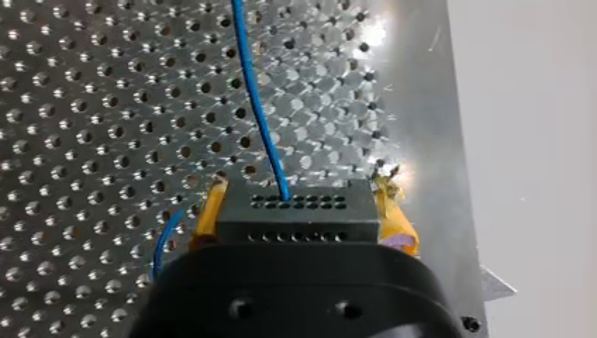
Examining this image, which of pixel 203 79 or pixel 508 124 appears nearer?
pixel 203 79

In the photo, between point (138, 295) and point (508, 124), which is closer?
point (138, 295)

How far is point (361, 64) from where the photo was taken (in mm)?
291

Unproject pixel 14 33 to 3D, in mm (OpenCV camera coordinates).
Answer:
(-179, -89, 267)

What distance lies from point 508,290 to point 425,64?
18.6 centimetres

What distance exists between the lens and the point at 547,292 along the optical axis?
33.2 centimetres

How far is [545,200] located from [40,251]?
0.363 metres

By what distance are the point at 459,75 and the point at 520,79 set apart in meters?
0.048

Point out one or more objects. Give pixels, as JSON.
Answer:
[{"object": "blue cable", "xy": [255, 99]}, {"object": "black connector", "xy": [296, 211]}]

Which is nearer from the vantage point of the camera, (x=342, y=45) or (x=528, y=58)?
(x=342, y=45)

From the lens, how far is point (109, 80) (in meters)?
0.275

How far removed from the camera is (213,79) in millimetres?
281

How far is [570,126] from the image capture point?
12.73 inches

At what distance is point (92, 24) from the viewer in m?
0.272

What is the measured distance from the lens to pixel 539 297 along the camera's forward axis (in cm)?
33.2

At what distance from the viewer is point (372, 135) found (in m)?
0.294

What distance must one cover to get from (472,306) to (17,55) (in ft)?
1.154

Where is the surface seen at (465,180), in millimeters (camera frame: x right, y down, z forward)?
(120, 5, 302)
